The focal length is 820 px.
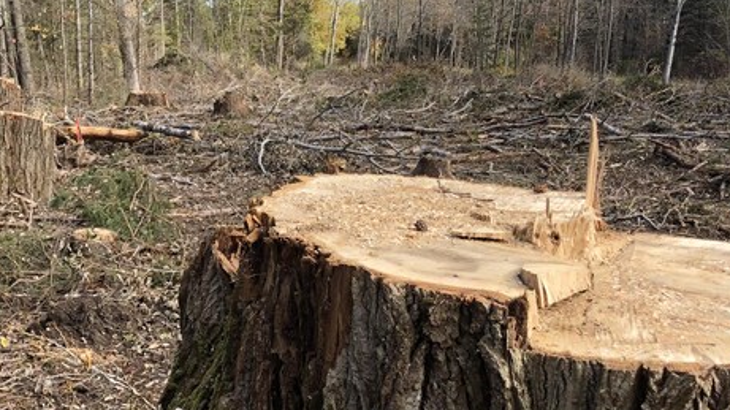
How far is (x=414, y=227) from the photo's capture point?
6.93 ft

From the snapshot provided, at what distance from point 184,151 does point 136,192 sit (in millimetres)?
4556

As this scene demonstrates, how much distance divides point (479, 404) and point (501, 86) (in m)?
15.6

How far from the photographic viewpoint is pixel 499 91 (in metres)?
15.9

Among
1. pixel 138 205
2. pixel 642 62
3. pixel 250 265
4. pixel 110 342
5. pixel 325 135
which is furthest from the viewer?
pixel 642 62

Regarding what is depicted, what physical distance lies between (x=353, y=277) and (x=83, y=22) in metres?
25.2

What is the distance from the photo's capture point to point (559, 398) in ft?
4.67

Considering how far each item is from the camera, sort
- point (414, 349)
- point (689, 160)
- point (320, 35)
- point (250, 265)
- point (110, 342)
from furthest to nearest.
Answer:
point (320, 35)
point (689, 160)
point (110, 342)
point (250, 265)
point (414, 349)

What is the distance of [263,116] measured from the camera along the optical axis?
1485 cm

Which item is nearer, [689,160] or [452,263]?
[452,263]

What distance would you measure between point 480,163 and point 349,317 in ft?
29.4

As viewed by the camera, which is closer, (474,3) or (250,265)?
(250,265)

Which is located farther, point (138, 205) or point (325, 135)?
point (325, 135)

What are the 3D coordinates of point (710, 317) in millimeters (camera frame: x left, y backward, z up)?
(-661, -1689, -225)

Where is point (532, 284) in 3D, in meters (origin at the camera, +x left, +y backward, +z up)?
(-0.31, -1.61, -0.15)

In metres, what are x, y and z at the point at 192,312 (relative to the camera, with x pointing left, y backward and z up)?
(0.46, -2.14, -0.29)

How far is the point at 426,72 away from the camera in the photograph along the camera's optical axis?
2026cm

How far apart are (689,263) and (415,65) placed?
70.2ft

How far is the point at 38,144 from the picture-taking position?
803cm

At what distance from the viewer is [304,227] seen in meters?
1.98

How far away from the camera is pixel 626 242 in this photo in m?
2.33

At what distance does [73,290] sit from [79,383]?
135 cm

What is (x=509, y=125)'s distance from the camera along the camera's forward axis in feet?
40.2
